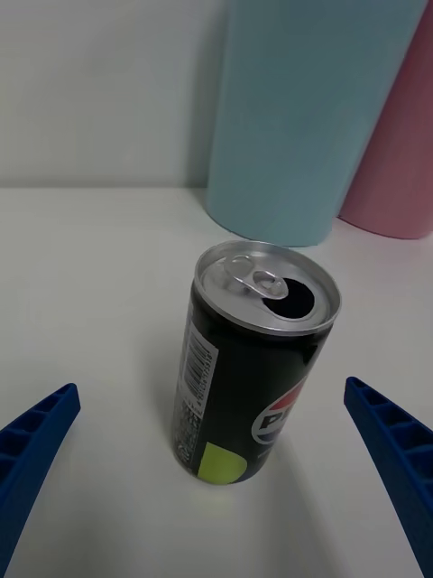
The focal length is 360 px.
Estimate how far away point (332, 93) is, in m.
0.278
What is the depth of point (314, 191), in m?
0.332
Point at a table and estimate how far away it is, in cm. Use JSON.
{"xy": [80, 271], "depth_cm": 28.5}
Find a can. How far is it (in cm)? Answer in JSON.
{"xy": [258, 362], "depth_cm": 11.5}
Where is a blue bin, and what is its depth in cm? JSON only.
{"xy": [306, 109], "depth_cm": 28.7}
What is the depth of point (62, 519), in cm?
14.6
